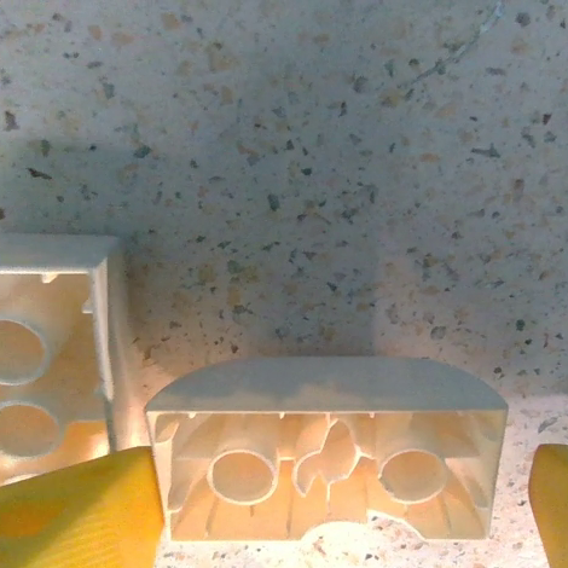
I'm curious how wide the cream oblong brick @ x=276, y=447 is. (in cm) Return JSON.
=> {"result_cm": 3.3}
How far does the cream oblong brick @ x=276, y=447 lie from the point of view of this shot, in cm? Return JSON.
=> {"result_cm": 9.0}
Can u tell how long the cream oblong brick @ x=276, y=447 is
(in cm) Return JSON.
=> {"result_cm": 6.4}
